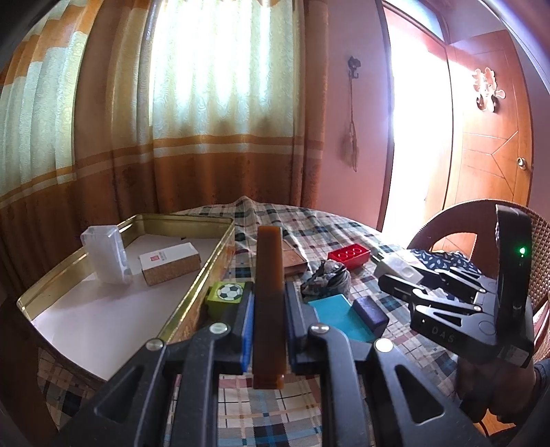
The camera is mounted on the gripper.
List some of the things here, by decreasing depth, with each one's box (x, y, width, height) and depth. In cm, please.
1. red plastic block: [328, 244, 43, 26]; 28.4 cm
2. translucent plastic container: [81, 225, 51, 59]; 18.6 cm
3. blue flat box: [308, 294, 69, 48]; 17.4 cm
4. blue flat box: [352, 295, 37, 43]; 15.3 cm

